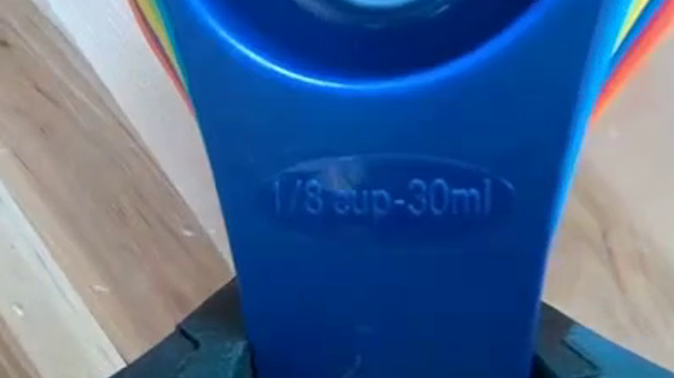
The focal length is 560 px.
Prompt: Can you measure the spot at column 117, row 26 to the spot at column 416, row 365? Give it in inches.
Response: Looks like 4.7 inches.

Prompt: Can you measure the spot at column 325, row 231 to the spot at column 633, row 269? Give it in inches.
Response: Looks like 3.8 inches.

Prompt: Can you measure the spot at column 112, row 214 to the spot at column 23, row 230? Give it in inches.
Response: Looks like 1.2 inches.

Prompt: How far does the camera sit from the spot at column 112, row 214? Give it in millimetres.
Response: 149 millimetres from the camera.

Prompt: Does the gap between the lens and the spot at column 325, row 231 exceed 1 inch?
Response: Yes.

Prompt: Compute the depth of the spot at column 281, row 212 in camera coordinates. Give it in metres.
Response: Around 0.063 metres.

